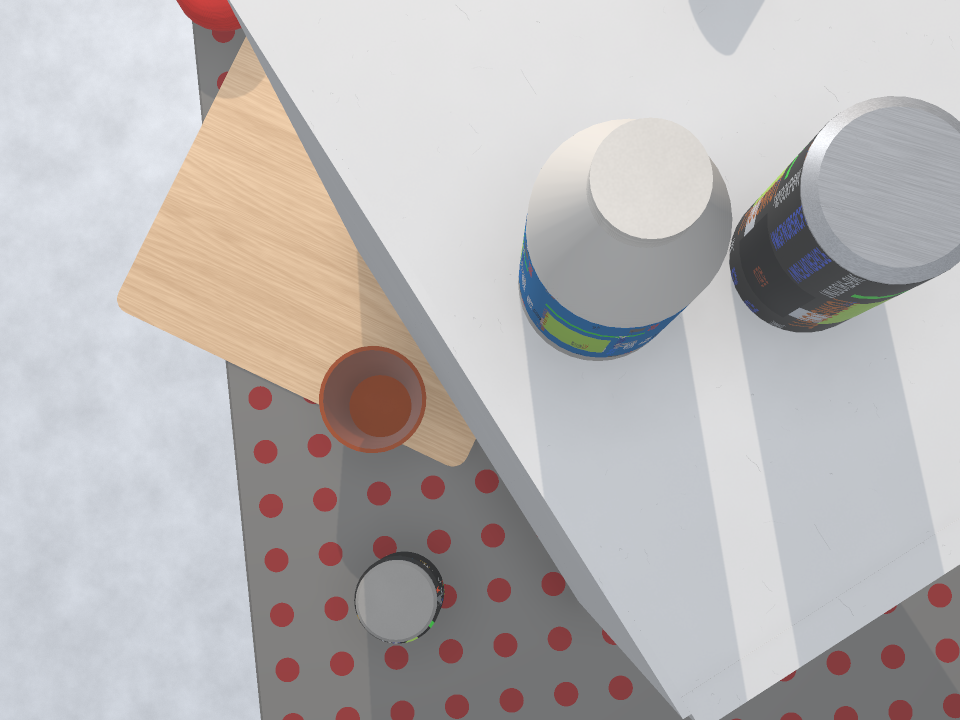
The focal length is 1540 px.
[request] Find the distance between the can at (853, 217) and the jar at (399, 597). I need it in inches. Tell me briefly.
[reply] Roughly 26.4 inches.
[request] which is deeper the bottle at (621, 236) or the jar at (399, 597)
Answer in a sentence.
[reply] The jar is the farther one.
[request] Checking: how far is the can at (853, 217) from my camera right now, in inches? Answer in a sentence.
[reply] That's 16.6 inches.
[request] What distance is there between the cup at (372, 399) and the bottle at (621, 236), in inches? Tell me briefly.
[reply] Looks like 31.3 inches.
